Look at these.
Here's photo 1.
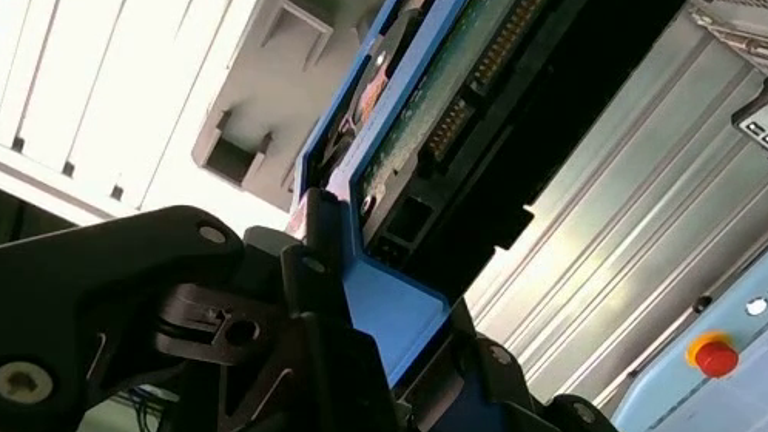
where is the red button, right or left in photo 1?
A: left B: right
B
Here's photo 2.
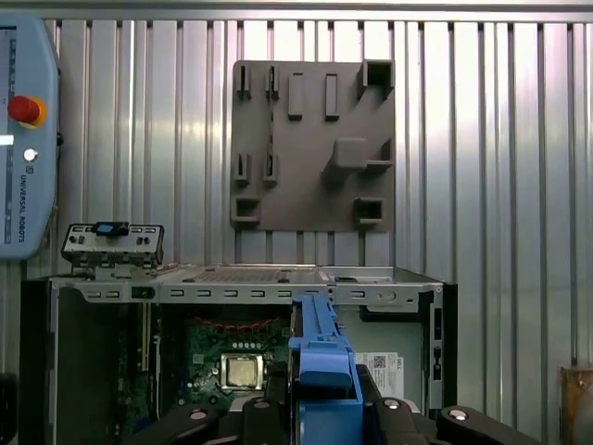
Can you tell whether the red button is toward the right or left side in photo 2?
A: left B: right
A
